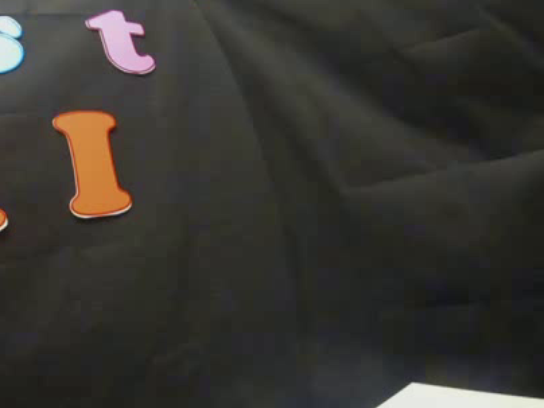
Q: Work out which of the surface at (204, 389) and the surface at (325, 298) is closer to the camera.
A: The closer one is the surface at (204, 389).
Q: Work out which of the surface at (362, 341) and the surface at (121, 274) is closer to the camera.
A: The closer one is the surface at (121, 274).
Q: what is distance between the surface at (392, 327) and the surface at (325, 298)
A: About 0.26m.
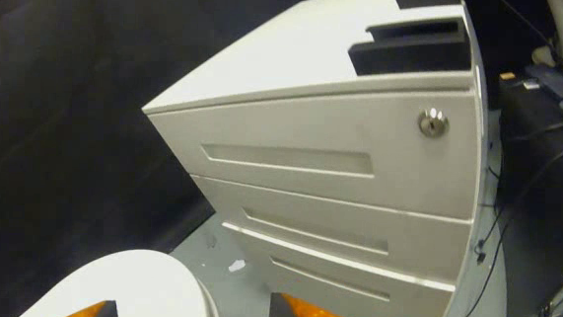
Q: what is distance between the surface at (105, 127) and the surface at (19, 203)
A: About 0.45m.
